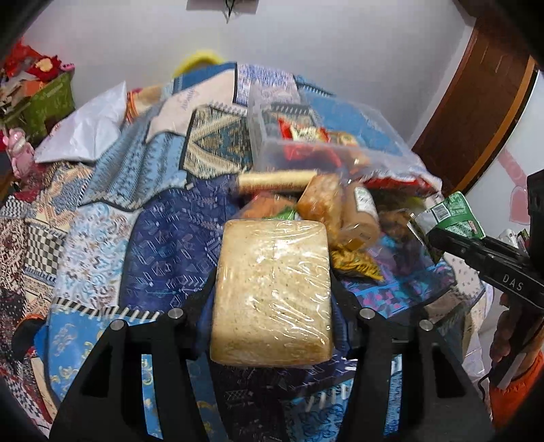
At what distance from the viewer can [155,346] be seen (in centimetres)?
5.5

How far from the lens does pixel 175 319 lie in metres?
0.071

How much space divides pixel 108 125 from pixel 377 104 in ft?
6.158

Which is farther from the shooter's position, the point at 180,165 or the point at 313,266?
the point at 180,165

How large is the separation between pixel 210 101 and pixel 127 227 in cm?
29.1

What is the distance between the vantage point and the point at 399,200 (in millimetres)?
228

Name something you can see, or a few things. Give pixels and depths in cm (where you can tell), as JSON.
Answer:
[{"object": "beige plastic-wrapped cake block", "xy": [272, 292], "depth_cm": 9.2}, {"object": "wooden door", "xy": [476, 112]}, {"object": "white bag", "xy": [84, 133]}]

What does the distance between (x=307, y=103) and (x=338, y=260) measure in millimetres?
424

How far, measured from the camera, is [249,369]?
0.408ft

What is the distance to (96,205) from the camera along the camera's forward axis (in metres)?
0.201

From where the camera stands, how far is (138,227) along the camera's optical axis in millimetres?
198

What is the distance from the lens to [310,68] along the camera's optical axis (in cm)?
115.2

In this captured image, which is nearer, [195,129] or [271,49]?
[195,129]

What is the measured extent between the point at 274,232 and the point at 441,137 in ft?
7.466

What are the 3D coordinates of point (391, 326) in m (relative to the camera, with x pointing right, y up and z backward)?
(0.048, -0.043, -0.066)

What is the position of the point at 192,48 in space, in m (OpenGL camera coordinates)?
(-0.485, 1.030, -0.875)

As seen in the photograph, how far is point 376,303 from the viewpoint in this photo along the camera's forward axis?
0.559ft

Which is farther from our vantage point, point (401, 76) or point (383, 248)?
point (401, 76)
